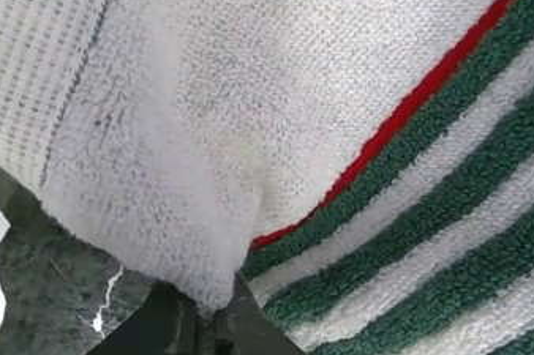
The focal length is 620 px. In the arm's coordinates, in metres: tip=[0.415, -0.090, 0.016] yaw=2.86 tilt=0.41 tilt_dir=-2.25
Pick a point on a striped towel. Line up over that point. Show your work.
Striped towel: pixel (332, 59)
Where the gripper would land: (207, 271)
Gap right in the picture ~ 0.025 m
Gap up in the picture ~ 0.053 m
Picture right, in the arm's axes = (cos(yaw), sin(yaw)) = (cos(2.86), sin(2.86)) = (-0.961, 0.278)
Picture up, in the arm's axes = (-sin(yaw), cos(yaw)) = (-0.278, -0.961)
Move = gap right * picture right + gap up * picture up = 0.025 * (-0.961, 0.278) + 0.053 * (-0.278, -0.961) = (-0.039, -0.044) m
New position = tip + move = (0.415, -0.090) + (-0.039, -0.044) = (0.376, -0.134) m
Distance to move = sqrt((-0.039)**2 + (-0.044)**2) = 0.059 m
Lined up before moving (within 0.02 m)? 0.059 >= 0.02, so no
